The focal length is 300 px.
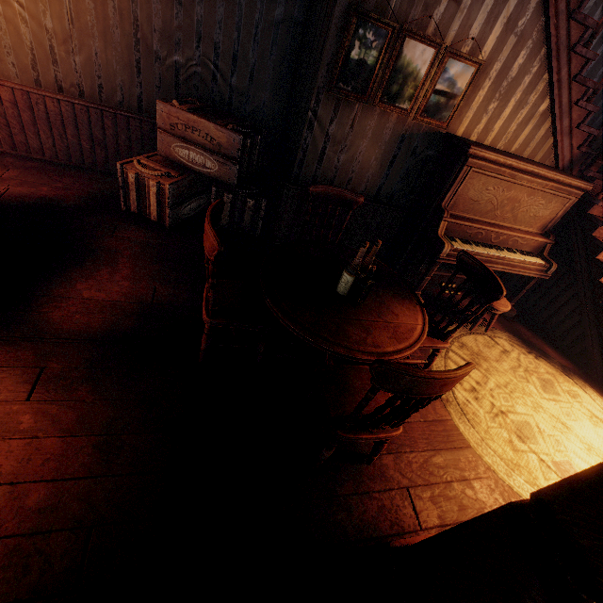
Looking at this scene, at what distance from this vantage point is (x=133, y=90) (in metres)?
3.84

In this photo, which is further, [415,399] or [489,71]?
[489,71]

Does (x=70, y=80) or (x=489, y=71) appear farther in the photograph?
(x=70, y=80)

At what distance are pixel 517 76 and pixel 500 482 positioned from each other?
412cm

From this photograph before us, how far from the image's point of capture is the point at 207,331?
7.45ft

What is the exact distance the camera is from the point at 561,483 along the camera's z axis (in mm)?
1020

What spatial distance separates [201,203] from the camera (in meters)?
4.15

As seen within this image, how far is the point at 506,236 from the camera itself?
3934 mm

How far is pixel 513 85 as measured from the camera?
11.1 feet

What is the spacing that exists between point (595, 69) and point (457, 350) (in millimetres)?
5019

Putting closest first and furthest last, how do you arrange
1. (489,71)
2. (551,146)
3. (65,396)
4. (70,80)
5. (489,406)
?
(65,396) < (489,406) < (489,71) < (70,80) < (551,146)

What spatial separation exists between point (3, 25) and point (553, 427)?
721 centimetres

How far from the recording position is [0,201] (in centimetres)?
328

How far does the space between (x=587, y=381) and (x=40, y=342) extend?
5882mm

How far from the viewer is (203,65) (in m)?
3.79

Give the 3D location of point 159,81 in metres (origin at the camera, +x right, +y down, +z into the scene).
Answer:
(-1.80, -2.79, 3.82)

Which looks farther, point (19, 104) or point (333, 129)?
point (19, 104)

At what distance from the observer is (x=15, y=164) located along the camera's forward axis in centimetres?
388

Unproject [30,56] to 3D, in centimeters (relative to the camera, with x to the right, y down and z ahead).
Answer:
(-312, -283, 347)

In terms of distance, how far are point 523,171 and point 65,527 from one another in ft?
16.5

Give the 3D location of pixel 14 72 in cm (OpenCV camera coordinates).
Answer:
(-337, -269, 354)

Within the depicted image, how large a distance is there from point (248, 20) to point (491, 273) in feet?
13.0

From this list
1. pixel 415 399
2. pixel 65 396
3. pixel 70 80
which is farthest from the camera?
pixel 70 80
